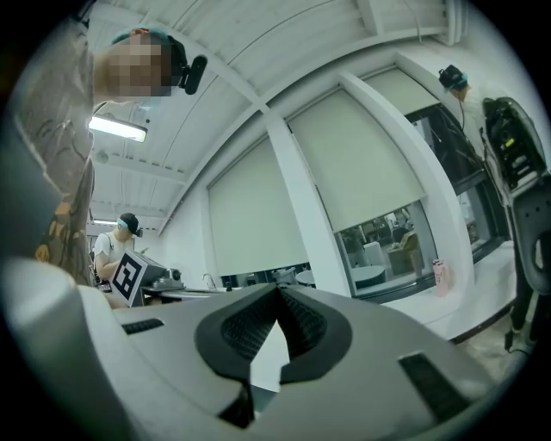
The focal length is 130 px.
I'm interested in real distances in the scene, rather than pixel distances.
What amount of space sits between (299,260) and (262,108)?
174.8 centimetres

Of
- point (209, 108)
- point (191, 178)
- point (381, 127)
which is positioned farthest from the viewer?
point (191, 178)

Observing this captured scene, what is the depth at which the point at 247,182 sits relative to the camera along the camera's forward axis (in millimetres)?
1617

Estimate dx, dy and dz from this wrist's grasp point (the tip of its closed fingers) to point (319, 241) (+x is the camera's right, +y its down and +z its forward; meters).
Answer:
(0.325, 0.111, 0.815)

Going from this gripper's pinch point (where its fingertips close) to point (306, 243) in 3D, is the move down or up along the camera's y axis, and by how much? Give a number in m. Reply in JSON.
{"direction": "down", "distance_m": 0.133}

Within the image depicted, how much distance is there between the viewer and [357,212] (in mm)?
911

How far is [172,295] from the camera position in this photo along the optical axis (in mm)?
129

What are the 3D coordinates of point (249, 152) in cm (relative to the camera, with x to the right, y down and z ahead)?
(-37.5, -93.2, 167.3)

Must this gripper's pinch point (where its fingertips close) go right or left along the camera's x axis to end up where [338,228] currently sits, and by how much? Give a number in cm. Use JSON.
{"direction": "right", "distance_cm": 50.5}

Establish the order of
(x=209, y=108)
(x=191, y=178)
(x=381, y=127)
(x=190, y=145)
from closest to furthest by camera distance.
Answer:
1. (x=381, y=127)
2. (x=209, y=108)
3. (x=190, y=145)
4. (x=191, y=178)

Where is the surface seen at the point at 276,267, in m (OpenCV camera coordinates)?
(0.005, 0.482, 1.258)

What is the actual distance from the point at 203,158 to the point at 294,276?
212.3 cm

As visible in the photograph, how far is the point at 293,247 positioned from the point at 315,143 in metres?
1.039

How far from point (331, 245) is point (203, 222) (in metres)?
1.932

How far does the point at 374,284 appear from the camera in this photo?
982 mm

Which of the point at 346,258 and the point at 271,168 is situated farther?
the point at 271,168

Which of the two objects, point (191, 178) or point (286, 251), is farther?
point (191, 178)

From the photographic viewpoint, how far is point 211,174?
6.498 ft

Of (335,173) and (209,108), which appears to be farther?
(209,108)

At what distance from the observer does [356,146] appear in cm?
93.6

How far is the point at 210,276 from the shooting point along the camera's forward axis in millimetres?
1514

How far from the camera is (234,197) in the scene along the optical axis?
1.739 m

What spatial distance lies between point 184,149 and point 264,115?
1.321 metres

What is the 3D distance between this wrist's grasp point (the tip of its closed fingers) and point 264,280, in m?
1.572

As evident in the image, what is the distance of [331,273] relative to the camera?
0.847 meters

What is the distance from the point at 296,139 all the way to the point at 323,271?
132.3cm

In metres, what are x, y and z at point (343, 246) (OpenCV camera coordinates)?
(0.631, 0.257, 1.126)
